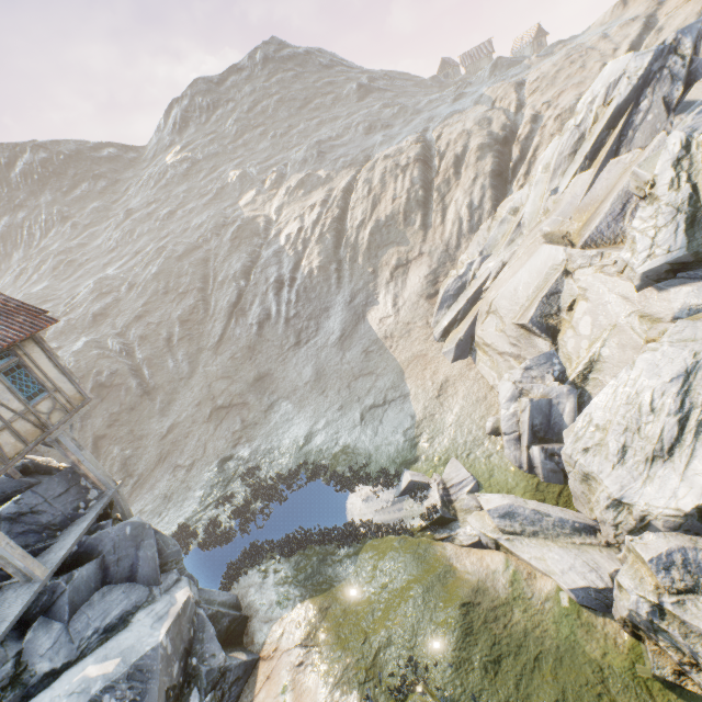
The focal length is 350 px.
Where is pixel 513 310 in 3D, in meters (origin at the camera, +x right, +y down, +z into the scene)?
(8.40, -2.06, 18.09)

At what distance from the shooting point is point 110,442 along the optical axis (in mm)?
27875

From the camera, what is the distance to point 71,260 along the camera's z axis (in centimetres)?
5962

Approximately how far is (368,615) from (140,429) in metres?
24.8

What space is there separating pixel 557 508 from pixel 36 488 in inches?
706

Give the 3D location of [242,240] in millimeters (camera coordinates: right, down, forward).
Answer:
(-13448, -13721, 43688)

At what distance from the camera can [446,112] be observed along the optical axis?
47.5m

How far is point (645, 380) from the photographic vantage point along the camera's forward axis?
10586 millimetres

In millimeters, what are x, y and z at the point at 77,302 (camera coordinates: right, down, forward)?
(-35549, -6340, 45594)

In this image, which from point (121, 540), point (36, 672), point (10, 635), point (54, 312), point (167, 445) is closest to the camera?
point (36, 672)

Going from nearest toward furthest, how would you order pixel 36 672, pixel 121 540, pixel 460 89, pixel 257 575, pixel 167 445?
pixel 36 672 < pixel 121 540 < pixel 257 575 < pixel 167 445 < pixel 460 89

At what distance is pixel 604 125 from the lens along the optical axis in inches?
645

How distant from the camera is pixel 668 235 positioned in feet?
38.0

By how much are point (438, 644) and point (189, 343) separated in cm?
3177

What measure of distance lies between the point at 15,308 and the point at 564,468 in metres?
20.3

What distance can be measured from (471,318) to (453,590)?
14.7 metres

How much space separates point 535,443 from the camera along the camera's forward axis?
14008 mm

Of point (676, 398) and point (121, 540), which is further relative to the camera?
point (121, 540)

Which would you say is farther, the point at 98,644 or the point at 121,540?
the point at 121,540

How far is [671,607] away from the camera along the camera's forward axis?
24.2 feet

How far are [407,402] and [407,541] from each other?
8.48 meters

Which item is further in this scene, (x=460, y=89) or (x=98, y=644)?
(x=460, y=89)

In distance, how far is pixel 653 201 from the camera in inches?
484
